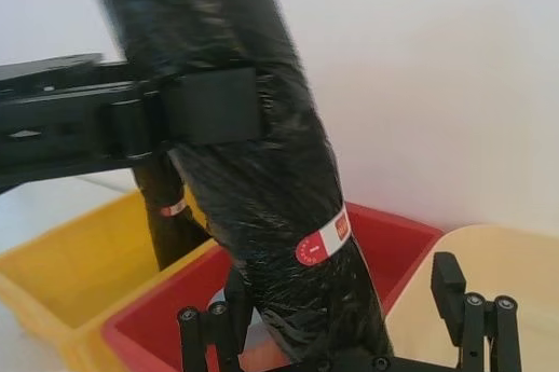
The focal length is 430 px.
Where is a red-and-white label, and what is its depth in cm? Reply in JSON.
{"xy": [318, 246], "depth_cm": 13.5}
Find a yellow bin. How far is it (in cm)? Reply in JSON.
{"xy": [64, 281], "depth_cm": 45.2}
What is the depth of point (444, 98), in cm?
36.1
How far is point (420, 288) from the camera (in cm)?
33.1
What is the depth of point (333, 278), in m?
0.141
